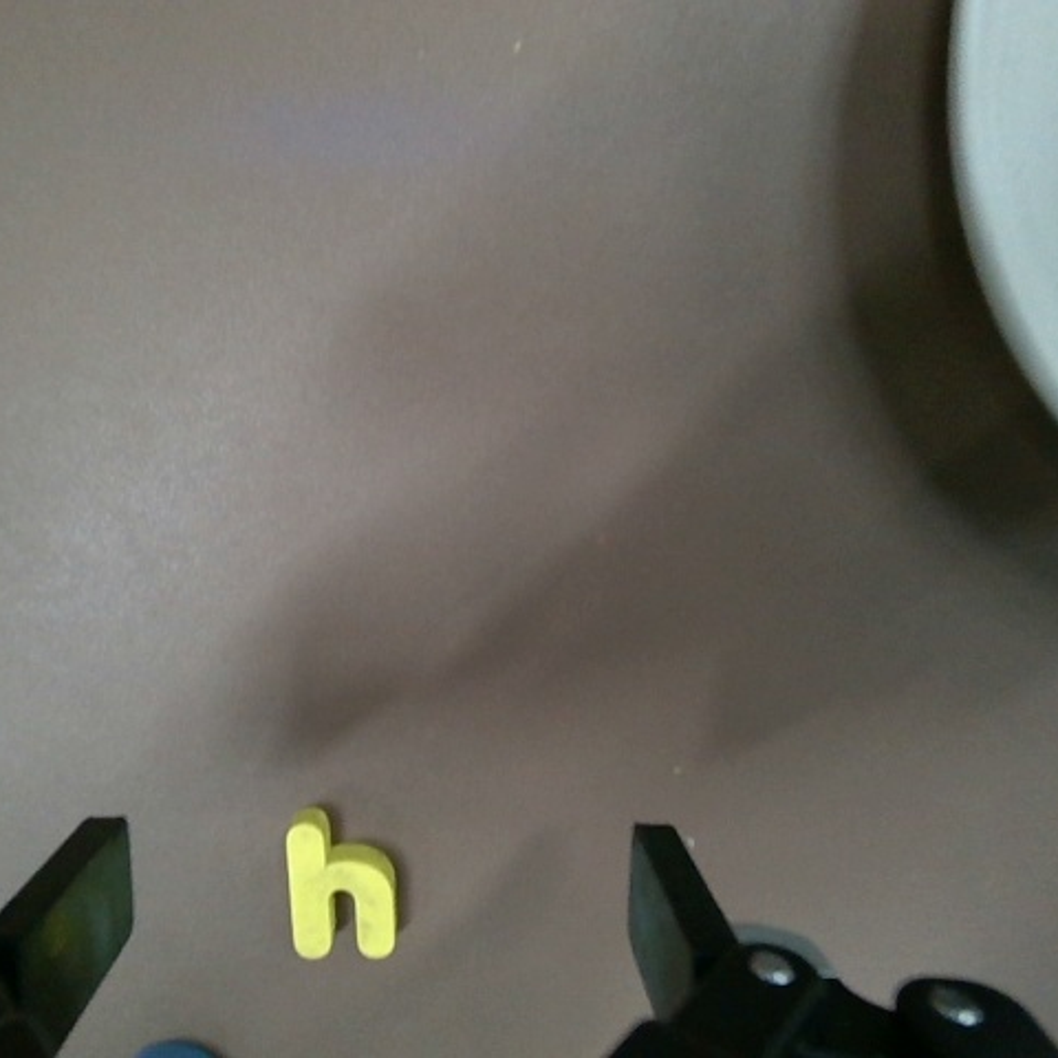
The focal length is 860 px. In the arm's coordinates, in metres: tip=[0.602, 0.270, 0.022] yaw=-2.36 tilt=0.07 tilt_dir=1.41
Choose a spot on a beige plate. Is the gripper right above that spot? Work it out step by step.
Beige plate: at (1056, 265)
Going straight down, the gripper lands at: (401, 780)
Offset right in the image: about 0.126 m
Offset up in the image: about 0.107 m
Image right, in the arm's axes = (cos(yaw), sin(yaw)) = (cos(-2.36), sin(-2.36)) = (-0.710, -0.704)
Image up, in the arm's axes = (-sin(yaw), cos(yaw)) = (0.704, -0.710)
Move = offset right * image right + offset up * image up = 0.126 * (-0.710, -0.704) + 0.107 * (0.704, -0.710) = (-0.014, -0.165) m
New position = tip + move = (0.602, 0.270) + (-0.014, -0.165) = (0.588, 0.105) m
Distance to move = sqrt((-0.014)^2 + (-0.165)^2) = 0.166 m
Lined up (within 0.02 m)? 0.166 >= 0.02, so no
